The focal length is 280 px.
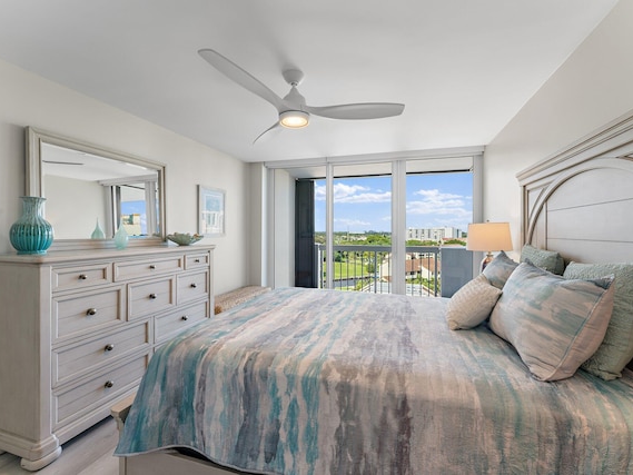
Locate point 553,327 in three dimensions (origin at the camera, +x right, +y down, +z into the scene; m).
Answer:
(0.94, 0.36, 1.08)

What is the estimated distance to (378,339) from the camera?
1.43 m

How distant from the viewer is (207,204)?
3640 millimetres

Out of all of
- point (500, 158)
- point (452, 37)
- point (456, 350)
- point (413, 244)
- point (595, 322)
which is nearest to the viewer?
point (595, 322)

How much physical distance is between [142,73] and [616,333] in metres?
2.97

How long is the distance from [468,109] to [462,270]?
87.7 inches

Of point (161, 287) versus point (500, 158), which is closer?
point (161, 287)

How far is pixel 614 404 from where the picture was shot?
0.88 m

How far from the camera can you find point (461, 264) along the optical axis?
3878mm

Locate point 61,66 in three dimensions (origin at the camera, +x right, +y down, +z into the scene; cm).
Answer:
(-167, -112, 191)

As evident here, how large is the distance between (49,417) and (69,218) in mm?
1324

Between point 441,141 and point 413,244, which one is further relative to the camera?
point 413,244

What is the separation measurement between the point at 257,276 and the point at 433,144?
10.4 feet

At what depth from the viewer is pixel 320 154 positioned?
4035 mm

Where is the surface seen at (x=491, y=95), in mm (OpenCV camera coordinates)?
(1421, -1152, 2225)

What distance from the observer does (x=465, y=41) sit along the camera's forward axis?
5.27 feet

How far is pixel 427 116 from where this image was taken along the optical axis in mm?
2665

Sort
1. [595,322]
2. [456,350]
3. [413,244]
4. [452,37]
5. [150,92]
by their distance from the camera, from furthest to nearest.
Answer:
[413,244] → [150,92] → [452,37] → [456,350] → [595,322]

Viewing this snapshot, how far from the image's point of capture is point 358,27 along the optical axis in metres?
1.52

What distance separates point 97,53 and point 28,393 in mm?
2045

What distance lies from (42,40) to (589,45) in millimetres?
3081

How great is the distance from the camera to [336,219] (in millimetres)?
4393

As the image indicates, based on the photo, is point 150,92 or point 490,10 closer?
point 490,10
